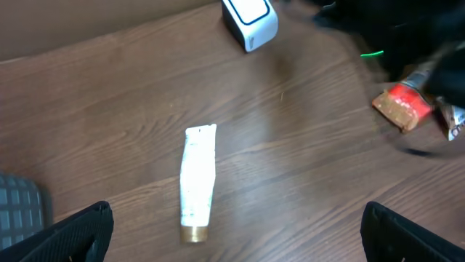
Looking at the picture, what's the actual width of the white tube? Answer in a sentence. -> For the white tube, the width is 6.5cm.
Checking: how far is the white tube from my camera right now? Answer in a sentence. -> The estimated depth of the white tube from the camera is 43.7cm.
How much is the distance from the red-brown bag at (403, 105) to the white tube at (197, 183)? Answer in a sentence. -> In the real scene, the red-brown bag and the white tube are separated by 44.2cm, point to point.
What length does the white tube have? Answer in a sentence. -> The estimated length of the white tube is 21.9cm.
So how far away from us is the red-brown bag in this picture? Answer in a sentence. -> The red-brown bag is at a depth of 47.9cm.
